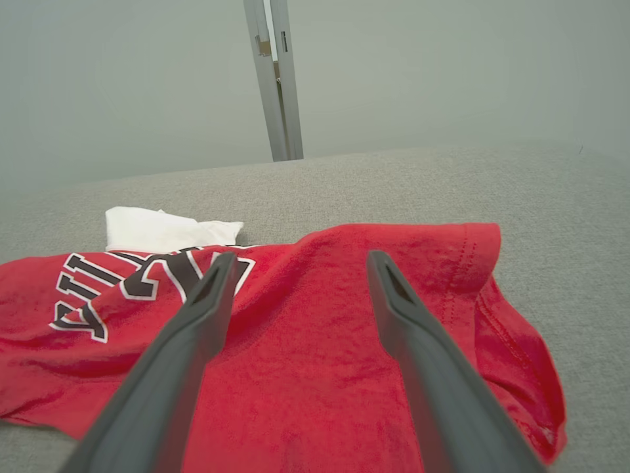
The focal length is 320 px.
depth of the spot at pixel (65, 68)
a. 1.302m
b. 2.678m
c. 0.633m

c

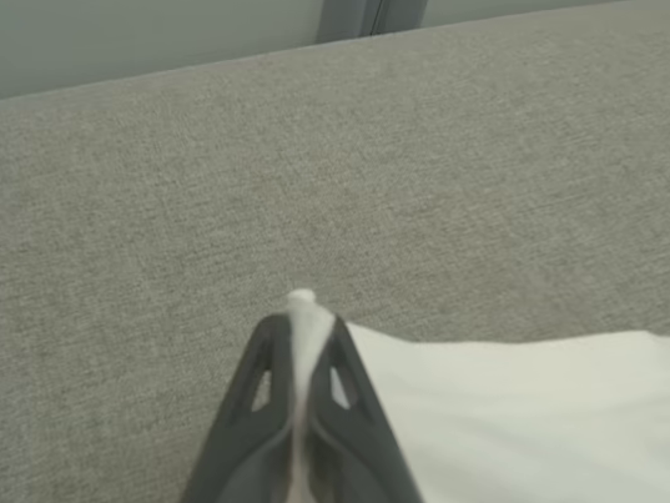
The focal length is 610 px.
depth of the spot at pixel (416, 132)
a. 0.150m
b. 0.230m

b

